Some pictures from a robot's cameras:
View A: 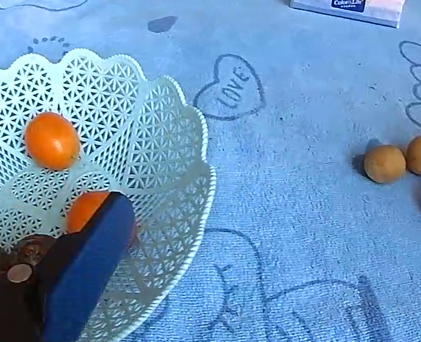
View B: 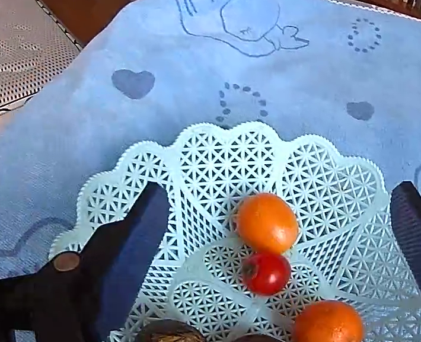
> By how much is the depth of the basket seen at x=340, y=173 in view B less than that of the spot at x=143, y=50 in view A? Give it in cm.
9.0
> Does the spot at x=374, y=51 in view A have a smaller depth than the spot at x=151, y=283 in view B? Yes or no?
no
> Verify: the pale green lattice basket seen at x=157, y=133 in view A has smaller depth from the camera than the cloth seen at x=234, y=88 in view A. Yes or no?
yes
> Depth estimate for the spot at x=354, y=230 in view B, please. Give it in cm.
23.3
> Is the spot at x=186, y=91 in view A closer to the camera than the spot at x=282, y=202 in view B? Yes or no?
no
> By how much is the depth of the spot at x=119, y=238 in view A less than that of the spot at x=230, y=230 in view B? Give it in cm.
13.6
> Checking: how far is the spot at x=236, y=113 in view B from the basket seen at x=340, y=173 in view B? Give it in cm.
11.8
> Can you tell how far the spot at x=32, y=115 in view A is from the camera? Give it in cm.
25.5
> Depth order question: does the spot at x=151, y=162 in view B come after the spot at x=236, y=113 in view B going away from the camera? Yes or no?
no
